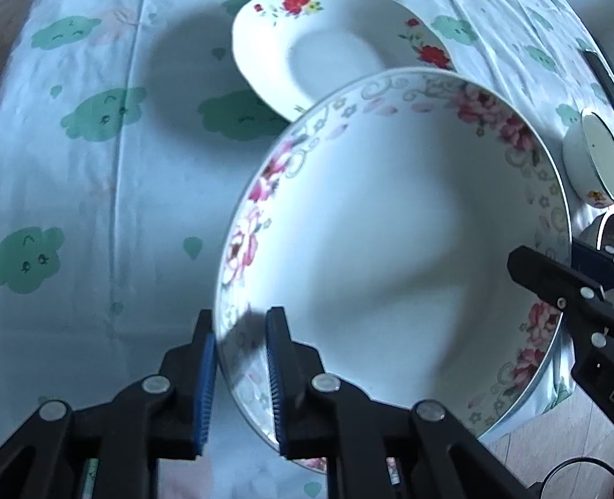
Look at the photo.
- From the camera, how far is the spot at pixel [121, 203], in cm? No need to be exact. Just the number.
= 19
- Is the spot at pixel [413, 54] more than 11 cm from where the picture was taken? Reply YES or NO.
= YES
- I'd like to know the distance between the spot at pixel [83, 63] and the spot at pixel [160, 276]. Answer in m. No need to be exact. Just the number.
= 0.19
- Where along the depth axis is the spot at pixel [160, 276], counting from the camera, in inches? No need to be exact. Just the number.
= 7
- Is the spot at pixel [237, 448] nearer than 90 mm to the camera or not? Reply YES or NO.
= NO
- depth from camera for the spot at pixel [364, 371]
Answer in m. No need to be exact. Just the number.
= 0.14
